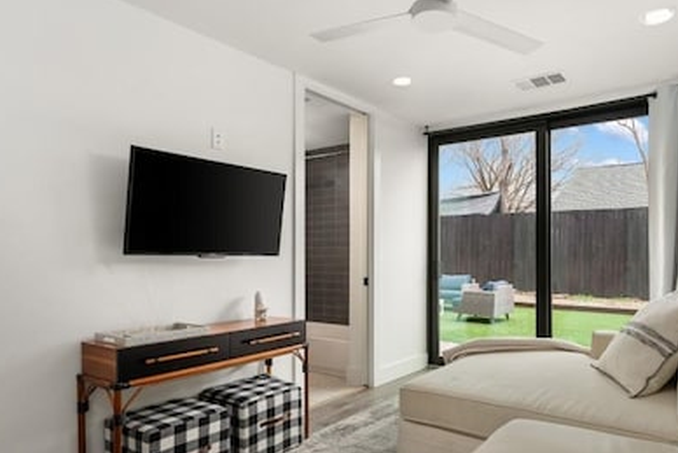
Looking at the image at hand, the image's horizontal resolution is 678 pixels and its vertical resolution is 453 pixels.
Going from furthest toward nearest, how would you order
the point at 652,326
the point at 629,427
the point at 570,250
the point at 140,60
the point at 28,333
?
the point at 570,250 > the point at 140,60 > the point at 28,333 > the point at 652,326 > the point at 629,427

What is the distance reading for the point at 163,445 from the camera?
2230 mm

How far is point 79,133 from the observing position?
257 cm

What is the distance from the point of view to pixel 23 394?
231cm

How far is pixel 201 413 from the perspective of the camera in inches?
95.4

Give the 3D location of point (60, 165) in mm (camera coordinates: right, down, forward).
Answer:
(-1255, -270, 2497)

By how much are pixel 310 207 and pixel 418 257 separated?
4.21ft

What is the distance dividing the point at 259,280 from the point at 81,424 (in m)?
1.24

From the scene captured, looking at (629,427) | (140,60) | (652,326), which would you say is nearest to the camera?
(629,427)

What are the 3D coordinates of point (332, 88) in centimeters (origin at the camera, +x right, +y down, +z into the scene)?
(-1, -107, 383)

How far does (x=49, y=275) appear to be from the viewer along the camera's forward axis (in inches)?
95.5

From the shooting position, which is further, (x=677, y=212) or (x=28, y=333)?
(x=677, y=212)

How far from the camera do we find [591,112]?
3.70 meters

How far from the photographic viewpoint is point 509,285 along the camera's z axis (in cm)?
418

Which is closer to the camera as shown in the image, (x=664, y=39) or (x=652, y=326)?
(x=652, y=326)

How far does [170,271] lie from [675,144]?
3467 millimetres

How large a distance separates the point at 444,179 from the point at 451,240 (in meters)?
0.64

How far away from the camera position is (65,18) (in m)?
2.56

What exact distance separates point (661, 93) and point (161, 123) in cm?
336

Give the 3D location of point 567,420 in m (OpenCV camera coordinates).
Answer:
(0.93, 0.79, 1.73)

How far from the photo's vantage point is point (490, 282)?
432cm

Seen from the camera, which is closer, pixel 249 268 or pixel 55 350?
pixel 55 350

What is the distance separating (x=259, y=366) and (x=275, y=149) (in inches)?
58.0
